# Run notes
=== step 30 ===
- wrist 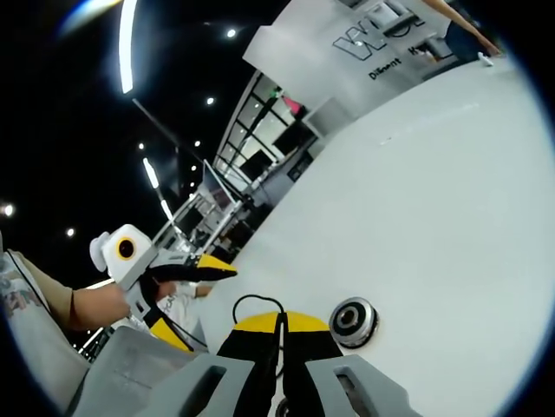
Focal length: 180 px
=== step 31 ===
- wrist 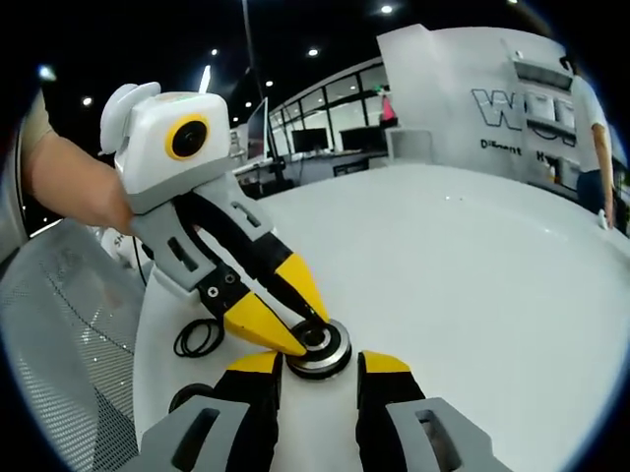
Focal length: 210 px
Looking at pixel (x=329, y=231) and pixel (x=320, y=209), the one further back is pixel (x=320, y=209).
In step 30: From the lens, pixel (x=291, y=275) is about 0.3 meters away.
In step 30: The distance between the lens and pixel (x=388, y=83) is 1.4 meters.
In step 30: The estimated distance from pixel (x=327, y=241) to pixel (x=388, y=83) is 2.3 meters.
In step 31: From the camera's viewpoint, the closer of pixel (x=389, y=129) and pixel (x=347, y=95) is pixel (x=389, y=129).
